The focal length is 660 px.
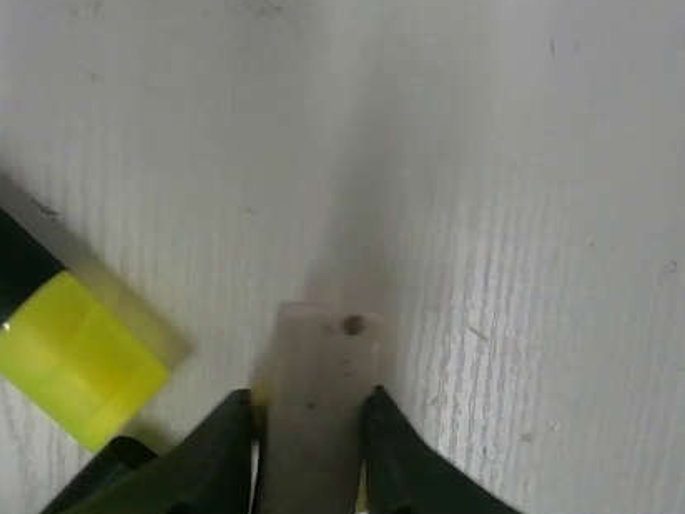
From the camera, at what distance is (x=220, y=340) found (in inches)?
5.84

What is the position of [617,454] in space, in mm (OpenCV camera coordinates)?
(67, 48, 156)

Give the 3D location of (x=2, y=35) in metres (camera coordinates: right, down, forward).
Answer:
(-0.069, -0.045, 0.137)

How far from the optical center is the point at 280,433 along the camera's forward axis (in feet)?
0.421

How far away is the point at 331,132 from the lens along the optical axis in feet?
0.465

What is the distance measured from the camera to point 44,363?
0.133 m

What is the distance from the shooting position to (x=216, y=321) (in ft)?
0.484

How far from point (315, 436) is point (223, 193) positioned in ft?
0.181

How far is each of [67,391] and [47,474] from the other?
0.108ft

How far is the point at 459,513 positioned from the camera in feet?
0.248

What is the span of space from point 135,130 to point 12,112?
0.026m

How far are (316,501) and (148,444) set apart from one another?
48 mm

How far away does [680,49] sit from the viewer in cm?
14.1

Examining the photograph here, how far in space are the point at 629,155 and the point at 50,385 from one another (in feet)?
0.434

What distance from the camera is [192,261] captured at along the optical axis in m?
0.145

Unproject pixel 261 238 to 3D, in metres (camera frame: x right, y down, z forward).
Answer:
(-0.018, -0.004, 0.145)

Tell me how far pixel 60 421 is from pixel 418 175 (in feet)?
0.307

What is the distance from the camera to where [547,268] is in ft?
0.484
